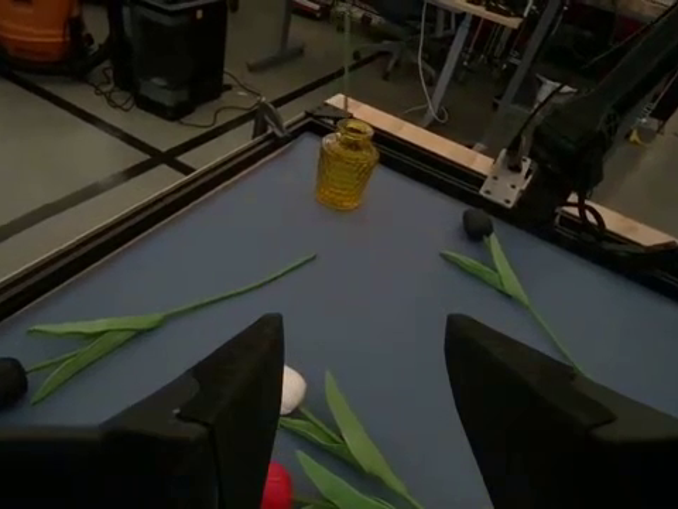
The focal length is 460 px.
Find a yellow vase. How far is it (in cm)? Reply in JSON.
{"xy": [346, 167], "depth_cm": 55.1}
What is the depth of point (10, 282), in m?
0.382
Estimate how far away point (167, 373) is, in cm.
36.5
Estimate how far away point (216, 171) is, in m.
0.571
